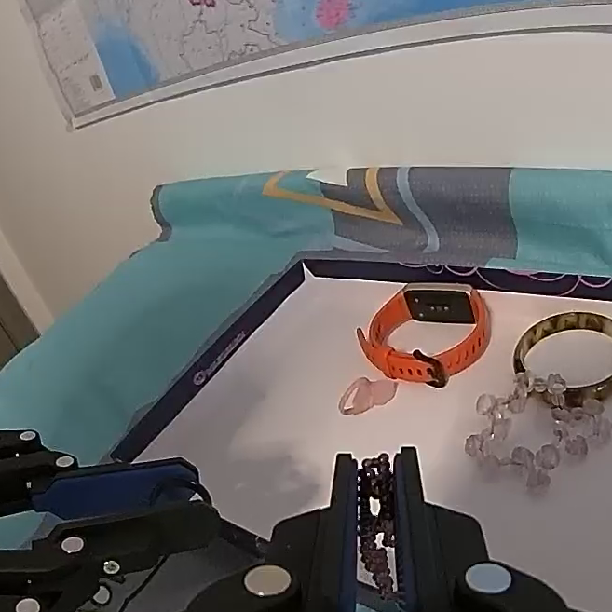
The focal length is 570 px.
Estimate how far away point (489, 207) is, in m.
0.380
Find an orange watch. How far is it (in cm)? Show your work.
Pixel: (442, 305)
Opposite edges: (386, 375), (474, 289)
Size in pixels = sqrt((474 - 386)^2 + (375 - 289)^2) = 123 px
Physical size: about 6.7 cm
Depth = focal length * physical size / size in pixels = 570 * 6.7 / 123 = 31.0 cm
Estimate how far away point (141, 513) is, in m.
0.160
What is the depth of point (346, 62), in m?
0.396
